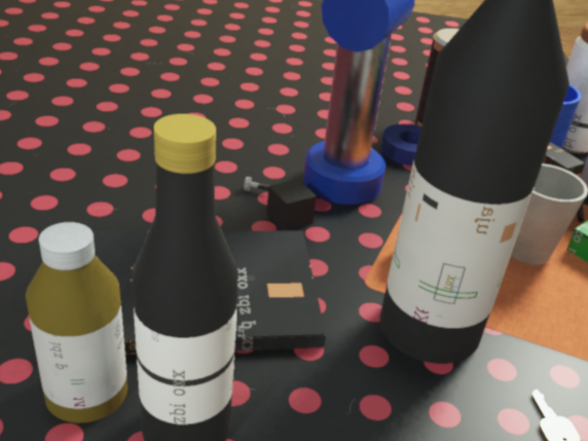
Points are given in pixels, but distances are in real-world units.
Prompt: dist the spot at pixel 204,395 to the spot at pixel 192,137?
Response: Somewhere around 6.6 in.

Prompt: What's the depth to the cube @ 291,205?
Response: The camera is 26.3 in from the cube @ 291,205.

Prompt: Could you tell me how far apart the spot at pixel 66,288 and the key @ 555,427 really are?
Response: It comes to 14.1 in.

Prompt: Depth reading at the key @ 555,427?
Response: 19.8 in, roughly.

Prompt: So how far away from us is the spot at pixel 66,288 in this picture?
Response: Roughly 16.7 in.

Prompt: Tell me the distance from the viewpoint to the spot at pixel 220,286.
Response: 15.3 in, roughly.

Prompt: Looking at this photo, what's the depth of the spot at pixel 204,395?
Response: I'd estimate 16.8 in.

